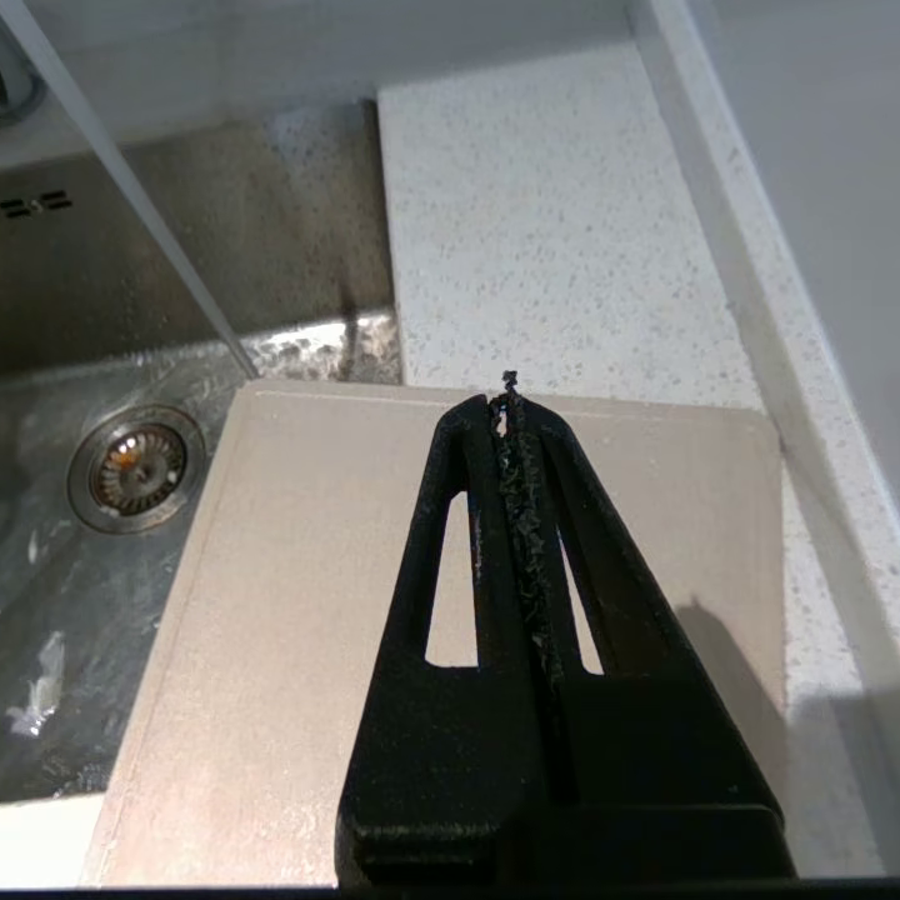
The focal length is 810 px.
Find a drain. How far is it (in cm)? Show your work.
Position in the image: (135, 476)
Opposite edges: (71, 503), (202, 437)
Span in the image = sqrt((202 - 71)^2 + (503 - 437)^2) = 147 px
True span ≈ 11.3 cm
Distance = focal length * true span / span in the image = 810 * 11.3 / 147 = 62.3 cm
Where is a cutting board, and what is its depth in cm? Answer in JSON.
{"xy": [218, 814], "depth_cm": 30.5}
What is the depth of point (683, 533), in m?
0.32
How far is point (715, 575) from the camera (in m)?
0.31
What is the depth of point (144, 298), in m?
0.65
